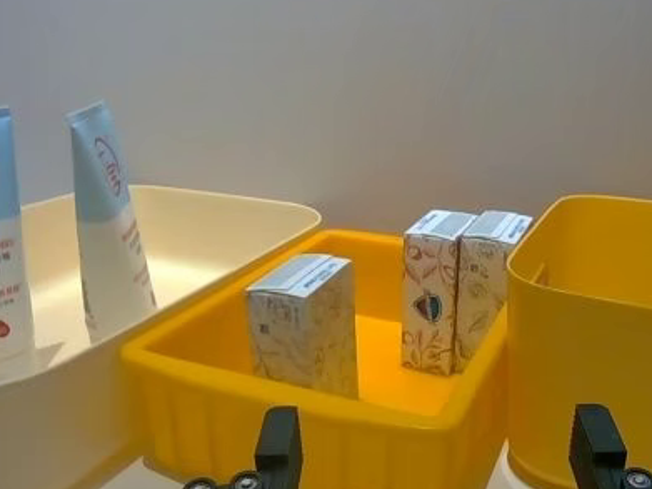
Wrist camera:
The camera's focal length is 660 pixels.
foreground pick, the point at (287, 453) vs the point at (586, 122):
The point at (287, 453).
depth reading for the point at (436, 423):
11in.
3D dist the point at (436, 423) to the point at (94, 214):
10in.
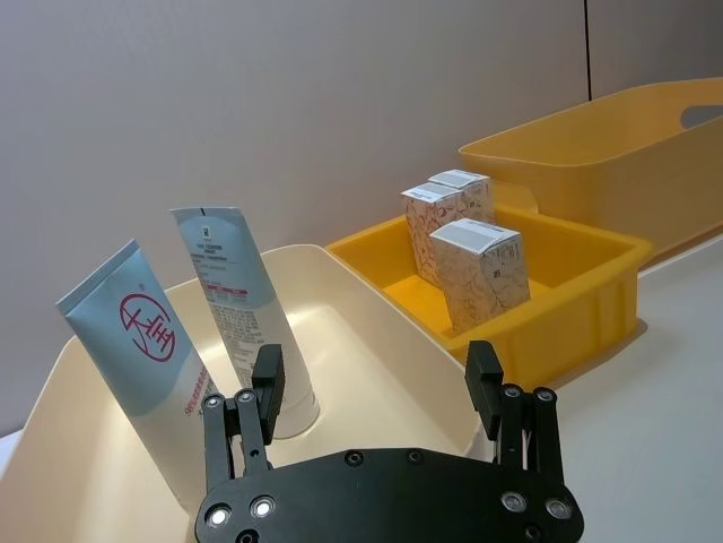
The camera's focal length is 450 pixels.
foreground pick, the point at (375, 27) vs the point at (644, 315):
The point at (644, 315).
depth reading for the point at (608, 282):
11in.
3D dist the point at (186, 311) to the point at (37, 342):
5in.
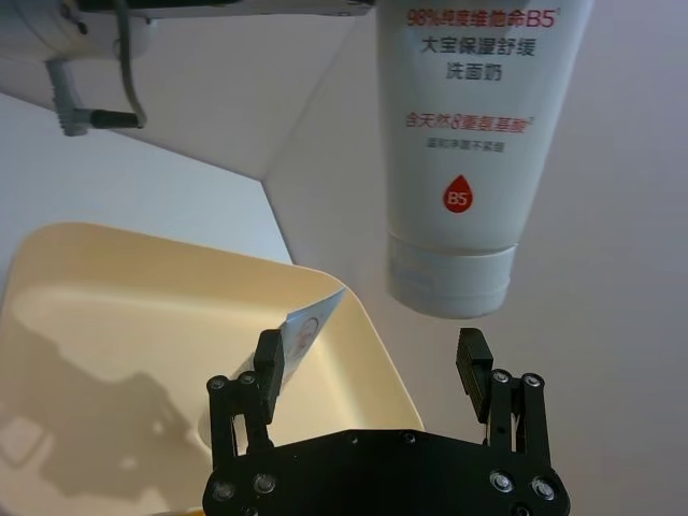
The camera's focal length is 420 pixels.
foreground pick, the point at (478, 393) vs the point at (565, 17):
The point at (565, 17).
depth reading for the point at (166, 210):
23in.
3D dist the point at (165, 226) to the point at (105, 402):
11in.
